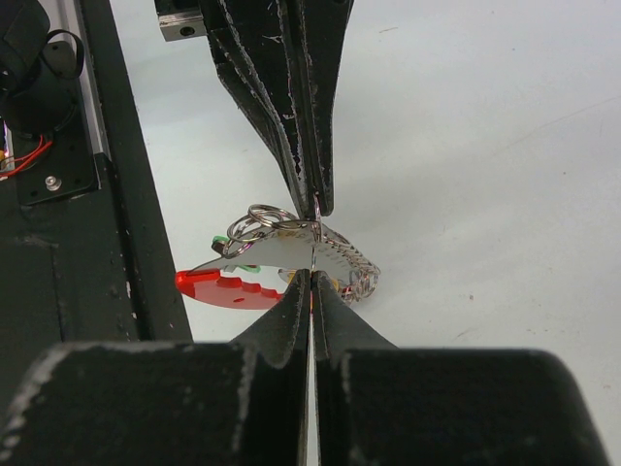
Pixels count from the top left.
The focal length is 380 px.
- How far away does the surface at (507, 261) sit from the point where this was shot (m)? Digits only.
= 0.358
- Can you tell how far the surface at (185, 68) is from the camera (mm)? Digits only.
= 436
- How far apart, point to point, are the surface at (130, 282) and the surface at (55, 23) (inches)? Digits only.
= 13.0
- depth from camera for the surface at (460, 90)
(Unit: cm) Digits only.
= 43.4
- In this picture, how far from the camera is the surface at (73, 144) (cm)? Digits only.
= 38.6
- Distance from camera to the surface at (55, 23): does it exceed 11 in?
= Yes
